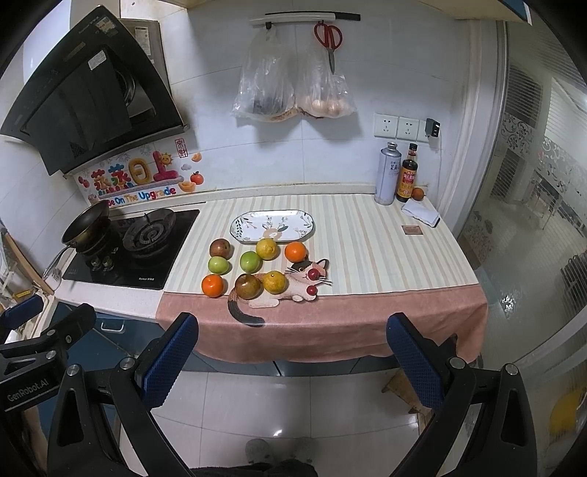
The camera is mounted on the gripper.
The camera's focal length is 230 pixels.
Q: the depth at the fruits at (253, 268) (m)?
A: 0.620
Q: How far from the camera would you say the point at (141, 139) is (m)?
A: 0.621
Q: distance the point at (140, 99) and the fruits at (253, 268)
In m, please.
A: 0.695
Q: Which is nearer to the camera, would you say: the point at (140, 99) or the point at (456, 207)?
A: point at (140, 99)
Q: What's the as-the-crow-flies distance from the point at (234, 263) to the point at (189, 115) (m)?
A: 0.567
